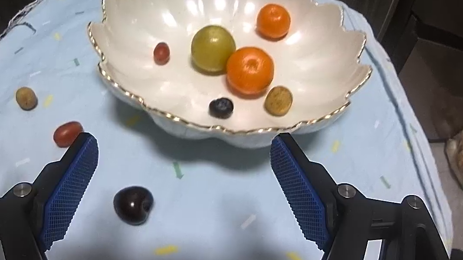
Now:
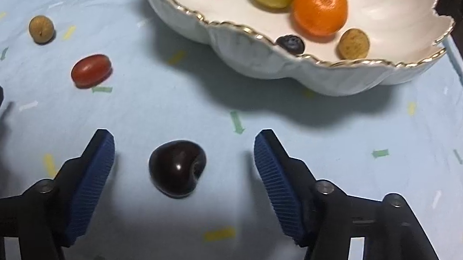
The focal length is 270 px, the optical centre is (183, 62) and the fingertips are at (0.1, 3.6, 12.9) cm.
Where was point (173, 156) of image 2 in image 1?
[129, 197]
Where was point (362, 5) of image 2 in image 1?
[295, 57]
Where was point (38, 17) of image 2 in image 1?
[23, 88]
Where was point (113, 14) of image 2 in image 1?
[82, 83]
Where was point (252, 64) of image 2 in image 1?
[179, 133]
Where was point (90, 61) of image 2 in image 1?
[67, 127]
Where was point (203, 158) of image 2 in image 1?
[151, 198]
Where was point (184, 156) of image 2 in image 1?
[136, 197]
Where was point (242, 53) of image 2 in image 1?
[170, 127]
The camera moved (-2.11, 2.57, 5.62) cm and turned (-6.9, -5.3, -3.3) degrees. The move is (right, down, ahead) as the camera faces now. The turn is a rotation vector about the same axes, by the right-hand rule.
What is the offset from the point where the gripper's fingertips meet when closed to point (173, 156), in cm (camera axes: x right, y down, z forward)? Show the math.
Match in image 1: (129, 197)
Lens distortion: too large to triangulate
Estimated depth ≈ 12.0 cm
Right of the camera ≈ -0.5 cm
Down from the camera ≈ 4.4 cm
Offset = (right, down, depth) - fingertips = (-0.5, 4.4, 12.0) - (0.1, 3.6, 12.9) = (-0.6, 0.8, -0.9) cm
Would closing now pinch that exact spot? yes
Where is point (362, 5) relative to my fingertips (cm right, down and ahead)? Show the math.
Match in image 1: (295, 57)
Lens distortion: too large to triangulate
Estimated depth ≈ 23.0 cm
Right of the camera ≈ 18.6 cm
Down from the camera ≈ -5.9 cm
Offset = (right, down, depth) - fingertips = (18.6, -5.9, 23.0) - (0.1, 3.6, 12.9) = (18.5, -9.5, 10.1) cm
Would closing now pinch that exact spot? no
